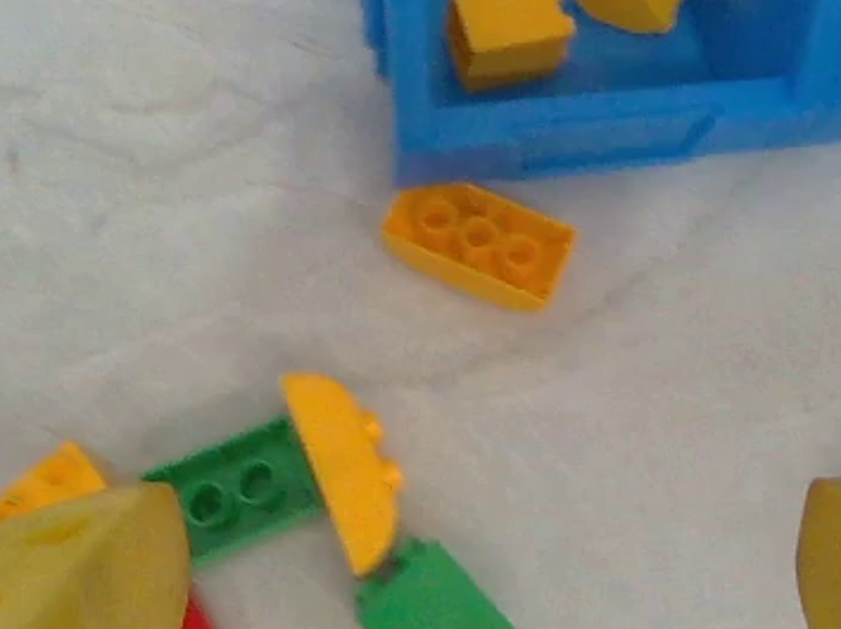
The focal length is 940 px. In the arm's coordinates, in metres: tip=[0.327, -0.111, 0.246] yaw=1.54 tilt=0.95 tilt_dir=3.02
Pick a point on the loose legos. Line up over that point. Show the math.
Loose legos: pixel (478, 243)
Going straight down, the gripper lands at: (398, 624)
Error right in the image: about 0.025 m
Error up in the image: about 0.125 m
Image right, in the arm's axes = (cos(yaw), sin(yaw)) = (cos(1.54), sin(1.54)) = (0.031, 1.000)
Image up, in the arm's axes = (-sin(yaw), cos(yaw)) = (-1.000, 0.031)
Move = error right * image right + error up * image up = 0.025 * (0.031, 1.000) + 0.125 * (-1.000, 0.031) = (-0.124, 0.029) m
Goal = tip + move = (0.327, -0.111) + (-0.124, 0.029) = (0.203, -0.082) m
Length of the move = sqrt((-0.124)^2 + 0.029^2) = 0.127 m
Lined up to begin with (within 0.02 m)? 0.127 >= 0.02, so no
